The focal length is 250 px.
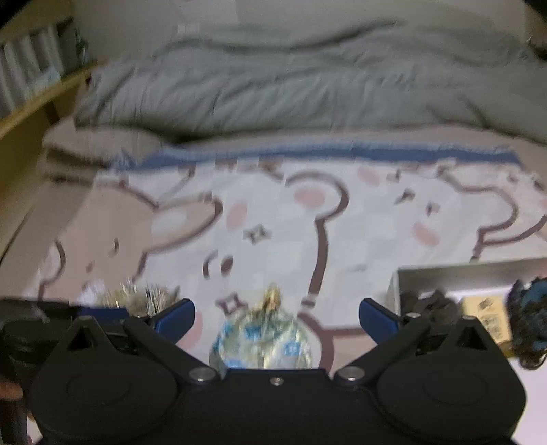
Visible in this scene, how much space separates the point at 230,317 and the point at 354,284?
0.452 ft

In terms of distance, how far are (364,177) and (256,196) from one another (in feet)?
0.561

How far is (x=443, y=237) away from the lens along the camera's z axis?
11.22 inches

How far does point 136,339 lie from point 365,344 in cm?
21.0

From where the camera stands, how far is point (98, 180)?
45.9 cm

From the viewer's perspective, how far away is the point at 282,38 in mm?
687

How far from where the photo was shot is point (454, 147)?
0.426 meters

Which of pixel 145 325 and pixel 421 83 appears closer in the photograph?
pixel 145 325

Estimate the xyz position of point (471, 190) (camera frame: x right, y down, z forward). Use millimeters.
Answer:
(317, -78, 325)

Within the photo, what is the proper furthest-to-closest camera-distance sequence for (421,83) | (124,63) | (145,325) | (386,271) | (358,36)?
1. (358,36)
2. (124,63)
3. (421,83)
4. (386,271)
5. (145,325)

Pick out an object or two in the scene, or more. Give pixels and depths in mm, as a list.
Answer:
- open white box (410, 274): 216 mm

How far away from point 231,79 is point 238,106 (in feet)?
0.295

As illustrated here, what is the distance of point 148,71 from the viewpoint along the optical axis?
0.520 meters

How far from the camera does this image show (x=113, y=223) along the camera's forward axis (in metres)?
0.404

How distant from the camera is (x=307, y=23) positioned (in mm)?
737

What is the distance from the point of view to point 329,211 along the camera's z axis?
34.1 centimetres

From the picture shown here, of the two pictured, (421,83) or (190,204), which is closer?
(190,204)

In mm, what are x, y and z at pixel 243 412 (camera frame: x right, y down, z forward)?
(-7, 36, 43)
